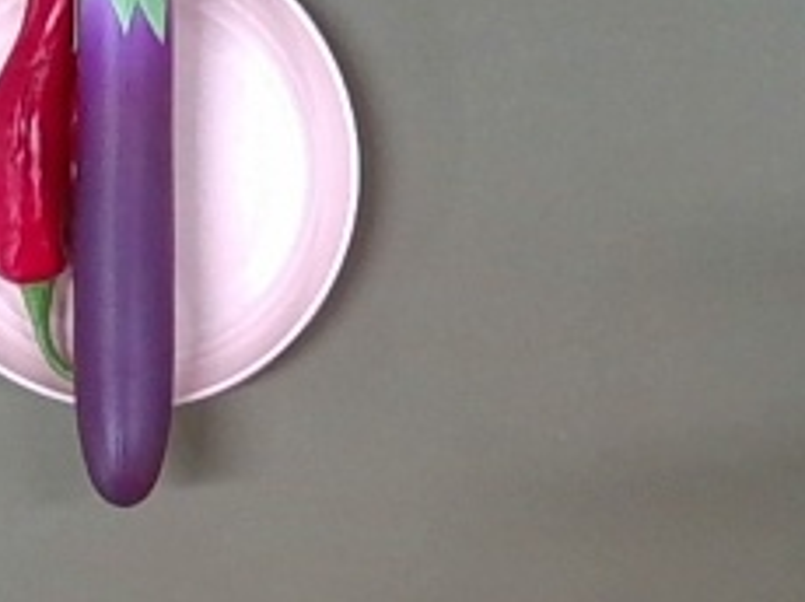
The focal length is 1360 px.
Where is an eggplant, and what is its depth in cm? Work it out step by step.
Pixel: (127, 47)
Edges: (78, 174), (173, 174)
Apparent size = 173 - 78 = 95 px
Real size: about 3.6 cm
Depth = focal length * real size / apparent size = 1360 * 3.6 / 95 = 51.5 cm
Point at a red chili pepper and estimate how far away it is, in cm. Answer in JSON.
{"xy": [26, 127], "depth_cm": 52.9}
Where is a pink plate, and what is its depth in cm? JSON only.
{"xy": [267, 120], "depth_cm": 56.3}
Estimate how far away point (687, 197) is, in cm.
57.0
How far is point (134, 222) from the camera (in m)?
0.522
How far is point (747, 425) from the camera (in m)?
0.593
